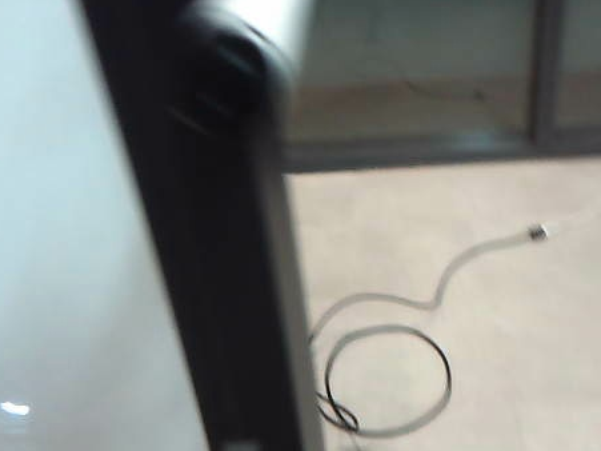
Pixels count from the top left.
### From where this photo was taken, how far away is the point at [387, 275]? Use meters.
1.438 m

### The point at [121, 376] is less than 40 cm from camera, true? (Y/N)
Y

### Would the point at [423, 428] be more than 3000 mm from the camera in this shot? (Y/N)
N

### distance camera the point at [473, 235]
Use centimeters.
153.4 cm

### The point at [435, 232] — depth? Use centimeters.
156.9 cm

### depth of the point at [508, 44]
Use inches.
60.9 in

